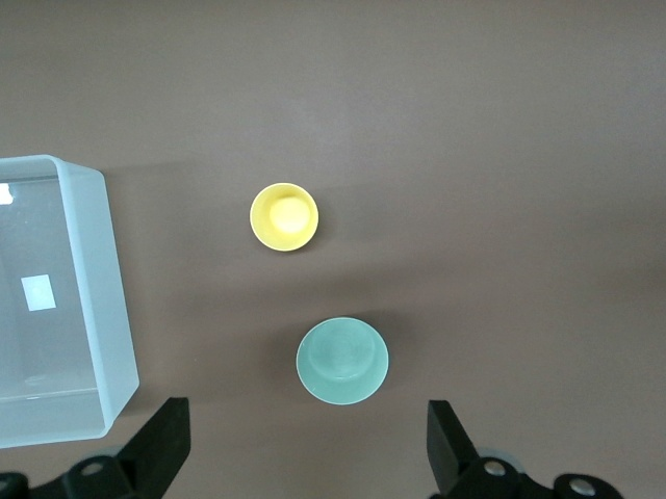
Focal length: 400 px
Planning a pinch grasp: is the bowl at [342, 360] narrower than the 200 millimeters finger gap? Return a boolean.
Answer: True
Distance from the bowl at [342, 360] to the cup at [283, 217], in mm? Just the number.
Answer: 215
